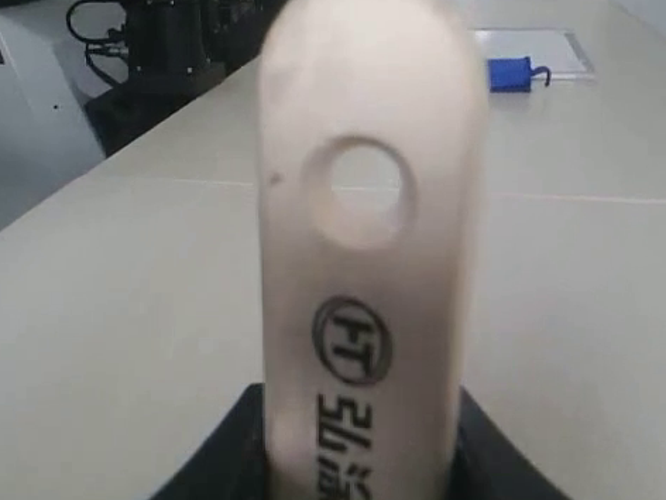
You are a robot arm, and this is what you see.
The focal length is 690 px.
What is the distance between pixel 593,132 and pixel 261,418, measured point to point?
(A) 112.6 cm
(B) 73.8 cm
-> (B) 73.8 cm
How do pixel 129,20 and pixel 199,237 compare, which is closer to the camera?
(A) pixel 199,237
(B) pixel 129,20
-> (A) pixel 199,237
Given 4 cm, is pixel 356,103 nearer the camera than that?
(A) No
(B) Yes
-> (A) No
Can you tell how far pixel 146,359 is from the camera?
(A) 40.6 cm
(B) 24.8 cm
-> (A) 40.6 cm
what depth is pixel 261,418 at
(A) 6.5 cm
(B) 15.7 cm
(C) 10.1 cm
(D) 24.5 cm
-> (C) 10.1 cm
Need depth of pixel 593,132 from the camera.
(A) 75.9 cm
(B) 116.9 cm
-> (A) 75.9 cm
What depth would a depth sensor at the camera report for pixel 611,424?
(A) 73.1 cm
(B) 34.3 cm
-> (B) 34.3 cm
